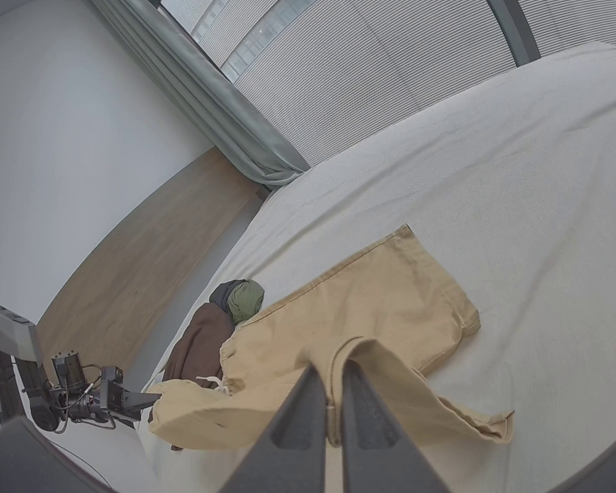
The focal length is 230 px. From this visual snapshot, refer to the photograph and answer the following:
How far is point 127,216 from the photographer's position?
877 mm

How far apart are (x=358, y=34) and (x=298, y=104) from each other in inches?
18.81

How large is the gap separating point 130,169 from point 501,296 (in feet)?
4.660

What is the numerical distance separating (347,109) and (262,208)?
718 millimetres

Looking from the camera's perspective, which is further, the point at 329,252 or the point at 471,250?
the point at 329,252

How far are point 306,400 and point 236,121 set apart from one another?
1383 mm

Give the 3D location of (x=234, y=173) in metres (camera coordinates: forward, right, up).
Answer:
(1.334, -0.454, 0.443)

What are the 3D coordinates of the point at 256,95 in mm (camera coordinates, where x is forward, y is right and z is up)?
(1140, -309, 854)

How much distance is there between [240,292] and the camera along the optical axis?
59.3cm

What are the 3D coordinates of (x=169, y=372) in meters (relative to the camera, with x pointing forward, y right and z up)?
(0.509, -0.370, -0.328)

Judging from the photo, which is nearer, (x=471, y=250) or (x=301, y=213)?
(x=471, y=250)

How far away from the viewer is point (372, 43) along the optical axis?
800 millimetres

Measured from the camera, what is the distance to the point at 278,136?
48.37 inches

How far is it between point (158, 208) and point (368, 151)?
3.250 feet

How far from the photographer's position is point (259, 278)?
67.6 cm

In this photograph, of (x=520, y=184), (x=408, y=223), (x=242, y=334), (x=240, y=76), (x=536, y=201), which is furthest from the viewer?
(x=240, y=76)

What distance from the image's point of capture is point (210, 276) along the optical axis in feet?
3.540

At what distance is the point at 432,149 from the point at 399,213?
0.251m

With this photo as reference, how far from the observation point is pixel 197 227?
3.609ft

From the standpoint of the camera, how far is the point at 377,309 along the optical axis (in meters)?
0.304

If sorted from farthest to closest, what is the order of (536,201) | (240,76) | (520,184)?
(240,76)
(520,184)
(536,201)

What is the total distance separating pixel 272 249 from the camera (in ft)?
2.433

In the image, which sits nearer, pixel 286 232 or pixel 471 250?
pixel 471 250
